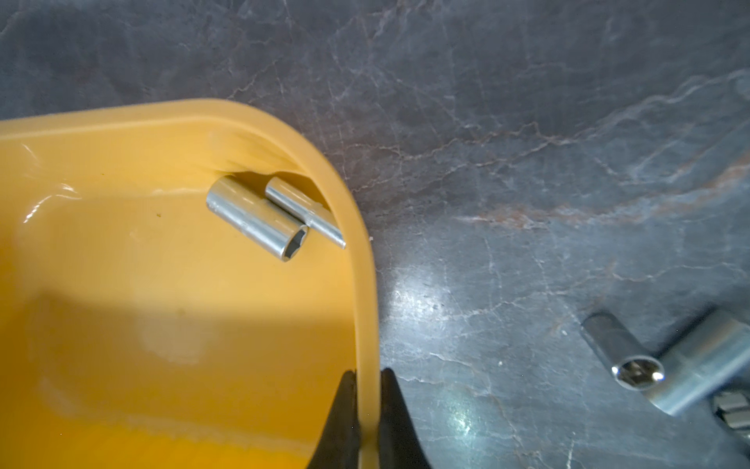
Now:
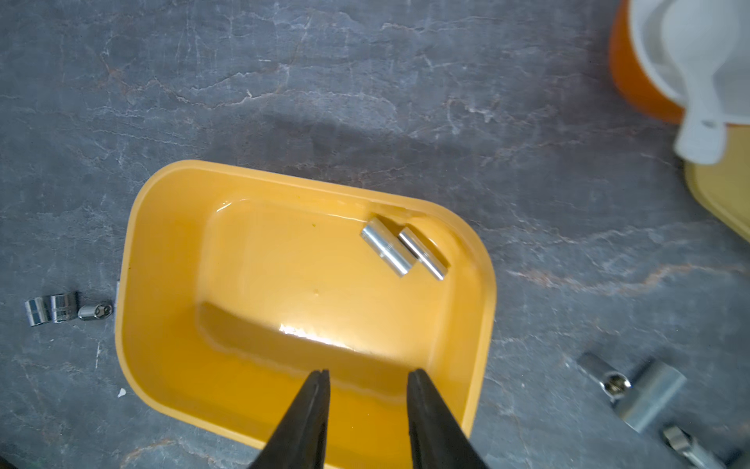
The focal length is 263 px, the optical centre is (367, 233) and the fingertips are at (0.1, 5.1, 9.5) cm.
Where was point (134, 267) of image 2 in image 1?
out of view
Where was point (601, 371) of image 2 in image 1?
[614, 354]
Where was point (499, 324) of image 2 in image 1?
[456, 295]
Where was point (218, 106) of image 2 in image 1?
out of view
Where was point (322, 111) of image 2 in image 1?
[96, 18]
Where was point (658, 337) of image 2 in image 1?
[727, 274]
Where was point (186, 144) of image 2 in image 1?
out of view
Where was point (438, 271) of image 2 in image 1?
[336, 235]
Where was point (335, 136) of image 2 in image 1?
[135, 59]
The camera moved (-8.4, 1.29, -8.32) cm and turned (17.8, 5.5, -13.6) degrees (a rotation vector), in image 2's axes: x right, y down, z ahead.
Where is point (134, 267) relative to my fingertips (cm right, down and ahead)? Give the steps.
In image 1: out of view, so can't triangulate
Depth: about 18.6 cm
Right of the camera: about -16.5 cm
Down from the camera: about 2.2 cm
Offset = (right, down, depth) - fingertips = (-16.5, 2.2, 18.6) - (0.1, 5.1, 9.5) = (-16.6, -2.9, 9.1) cm
Between the fingers? no
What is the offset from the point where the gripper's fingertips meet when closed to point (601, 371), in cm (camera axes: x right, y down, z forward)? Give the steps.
In image 1: (614, 354)
Lens distortion: small
With the camera's turn undone = (614, 354) rotated by (-17.8, -5.5, 13.6) degrees = (575, 524)
Parallax in y = 524 - 371 = 153 px
Pixels from centre = 524 - 233 = 291 px
Depth = (focal length * move down - pixels from centre * move ahead) / parallax = (263 * 1.29 - 291 * (-8.32)) / 153 = (339.27 - (-2421.12)) / 153 = 2760.39 / 153 = 18.0 cm
Right of the camera: about 16.1 cm
Down from the camera: about 8.8 cm
Offset = (right, down, depth) - fingertips = (16.1, 8.8, 18.0) - (0.1, 5.1, 9.5) = (16.0, 3.7, 8.5) cm
Between the fingers? no
